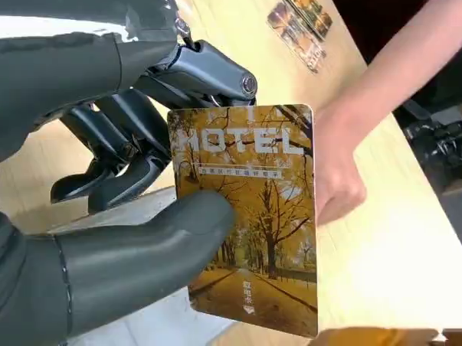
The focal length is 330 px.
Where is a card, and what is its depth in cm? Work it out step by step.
Location: (285, 22)
Edges: (274, 9), (321, 62)
Size in the image = sqrt((321 - 274)^2 + (62 - 9)^2) = 71 px
True size ≈ 8.0 cm
Distance = focal length * true size / size in the image = 330 * 8.0 / 71 = 37.2 cm
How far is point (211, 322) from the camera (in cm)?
16.4
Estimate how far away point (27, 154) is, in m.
0.18
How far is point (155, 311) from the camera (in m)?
0.15
